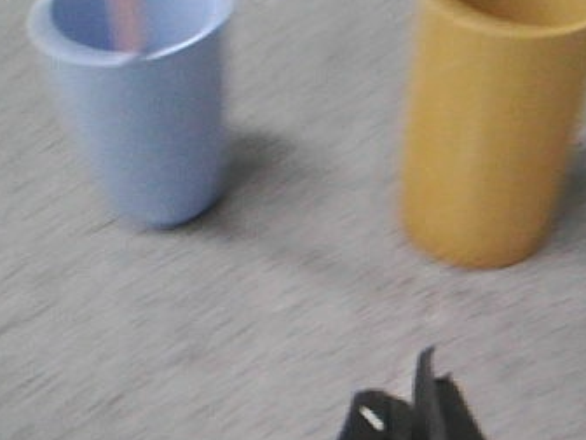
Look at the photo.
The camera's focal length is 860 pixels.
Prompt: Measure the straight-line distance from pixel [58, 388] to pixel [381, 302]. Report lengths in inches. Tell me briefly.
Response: Somewhere around 5.6 in.

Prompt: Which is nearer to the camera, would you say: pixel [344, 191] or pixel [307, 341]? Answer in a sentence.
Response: That would be pixel [307, 341].

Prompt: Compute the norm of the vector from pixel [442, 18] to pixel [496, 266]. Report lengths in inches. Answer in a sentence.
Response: The distance is about 5.2 in.

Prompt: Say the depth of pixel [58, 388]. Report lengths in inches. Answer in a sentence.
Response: I'd say 14.5 in.

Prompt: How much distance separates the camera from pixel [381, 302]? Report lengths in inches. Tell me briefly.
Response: Roughly 15.4 in.

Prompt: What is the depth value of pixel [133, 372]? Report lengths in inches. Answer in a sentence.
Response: That's 14.7 in.

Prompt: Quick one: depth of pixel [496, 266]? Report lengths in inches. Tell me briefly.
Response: About 15.8 in from the camera.

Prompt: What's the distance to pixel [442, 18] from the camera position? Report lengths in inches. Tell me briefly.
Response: 12.8 in from the camera.

